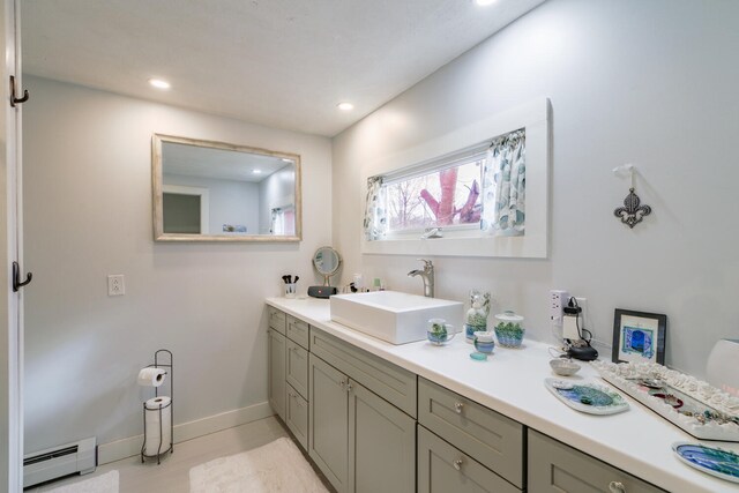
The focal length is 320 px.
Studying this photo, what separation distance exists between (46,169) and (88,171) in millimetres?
190

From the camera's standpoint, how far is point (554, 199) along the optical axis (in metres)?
1.36

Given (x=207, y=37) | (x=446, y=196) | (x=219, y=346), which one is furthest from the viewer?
(x=219, y=346)

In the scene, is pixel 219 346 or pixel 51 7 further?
pixel 219 346

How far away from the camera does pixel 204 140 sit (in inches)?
95.6

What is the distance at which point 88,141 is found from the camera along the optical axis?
2051 millimetres

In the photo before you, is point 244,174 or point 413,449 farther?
point 244,174

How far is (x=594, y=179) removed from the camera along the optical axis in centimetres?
123

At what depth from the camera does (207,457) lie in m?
2.11

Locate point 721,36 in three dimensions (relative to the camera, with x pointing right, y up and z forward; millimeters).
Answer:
(1041, 622, 960)

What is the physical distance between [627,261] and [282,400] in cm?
227

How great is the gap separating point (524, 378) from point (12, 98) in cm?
189

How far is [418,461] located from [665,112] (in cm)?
145

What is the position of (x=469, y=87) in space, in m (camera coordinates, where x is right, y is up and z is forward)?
(0.53, 0.84, 1.71)

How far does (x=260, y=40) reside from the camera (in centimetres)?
162

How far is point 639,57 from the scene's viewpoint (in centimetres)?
112

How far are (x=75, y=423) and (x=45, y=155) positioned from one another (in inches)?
65.1

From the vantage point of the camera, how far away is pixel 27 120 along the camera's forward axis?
6.25ft

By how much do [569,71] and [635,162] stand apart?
465mm

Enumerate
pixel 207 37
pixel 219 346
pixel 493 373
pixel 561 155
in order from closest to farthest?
pixel 493 373, pixel 561 155, pixel 207 37, pixel 219 346

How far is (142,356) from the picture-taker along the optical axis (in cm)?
222

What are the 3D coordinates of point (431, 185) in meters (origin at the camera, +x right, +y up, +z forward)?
(0.40, 0.39, 2.08)

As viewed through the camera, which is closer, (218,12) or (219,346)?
(218,12)
